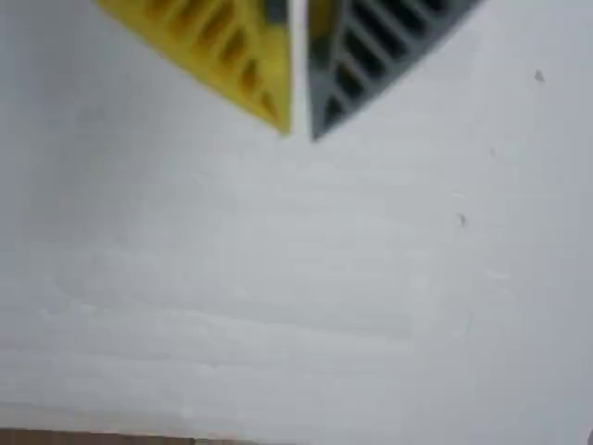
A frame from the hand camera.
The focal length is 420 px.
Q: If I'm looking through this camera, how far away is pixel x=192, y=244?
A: 9.5 inches
